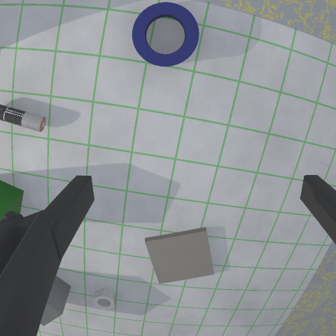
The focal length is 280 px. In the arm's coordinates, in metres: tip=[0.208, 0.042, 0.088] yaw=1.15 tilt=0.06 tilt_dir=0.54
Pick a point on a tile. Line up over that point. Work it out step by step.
Tile: at (180, 255)
Spot straight below the gripper: (184, 127)
Offset right in the image ≈ -0.003 m
Offset up in the image ≈ -0.140 m
Image right, in the arm's axes = (cos(yaw), sin(yaw)) = (cos(1.15), sin(1.15)) = (0.408, 0.913)
Image up, in the arm's axes = (-sin(yaw), cos(yaw)) = (-0.913, 0.408)
Move = offset right × image right + offset up × image up = -0.003 × (0.408, 0.913) + (-0.140) × (-0.913, 0.408) = (0.127, -0.060) m
Target = tip + move = (0.208, 0.042) + (0.127, -0.060) = (0.335, -0.018) m
Distance to move = √(0.127² + (-0.060)²) = 0.140 m
Lined up before the move (within 0.02 m)? 0.140 ≥ 0.02, so no
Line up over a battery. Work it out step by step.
Battery: at (20, 117)
Spot straight below the gripper: (184, 127)
Offset right in the image ≈ -0.147 m
Offset up in the image ≈ 0.018 m
Image right, in the arm's axes = (cos(yaw), sin(yaw)) = (cos(1.15), sin(1.15)) = (0.408, 0.913)
Image up, in the arm's axes = (-sin(yaw), cos(yaw)) = (-0.913, 0.408)
Move = offset right × image right + offset up × image up = -0.147 × (0.408, 0.913) + 0.018 × (-0.913, 0.408) = (-0.076, -0.127) m
Target = tip + move = (0.208, 0.042) + (-0.076, -0.127) = (0.132, -0.085) m
Distance to move = √((-0.076)² + (-0.127)²) = 0.148 m
Lined up before the move (within 0.02 m)? 0.148 ≥ 0.02, so no
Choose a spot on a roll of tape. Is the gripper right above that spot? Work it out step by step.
Roll of tape: at (165, 12)
Spot straight below the gripper: (184, 127)
Offset right in the image ≈ -0.015 m
Offset up in the image ≈ 0.097 m
Image right, in the arm's axes = (cos(yaw), sin(yaw)) = (cos(1.15), sin(1.15)) = (0.408, 0.913)
Image up, in the arm's axes = (-sin(yaw), cos(yaw)) = (-0.913, 0.408)
Move = offset right × image right + offset up × image up = -0.015 × (0.408, 0.913) + 0.097 × (-0.913, 0.408) = (-0.095, 0.026) m
Target = tip + move = (0.208, 0.042) + (-0.095, 0.026) = (0.113, 0.068) m
Distance to move = √((-0.095)² + 0.026²) = 0.098 m
Lined up (within 0.02 m)? 0.098 ≥ 0.02, so no
